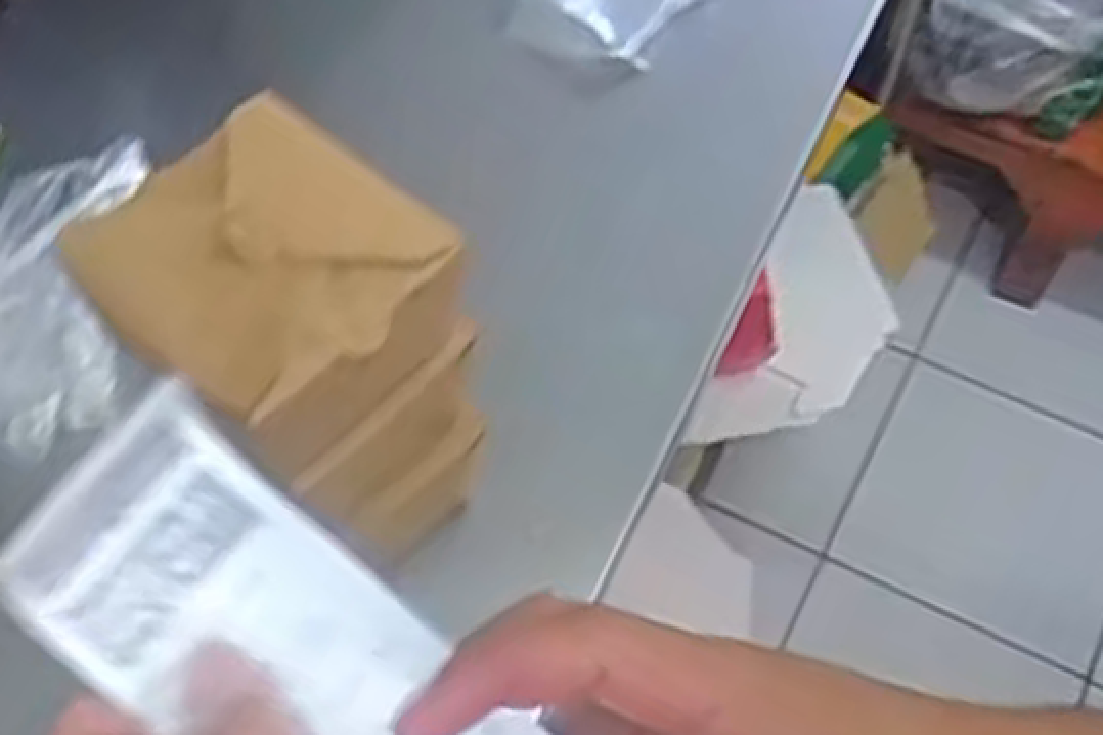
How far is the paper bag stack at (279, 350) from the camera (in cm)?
56.0
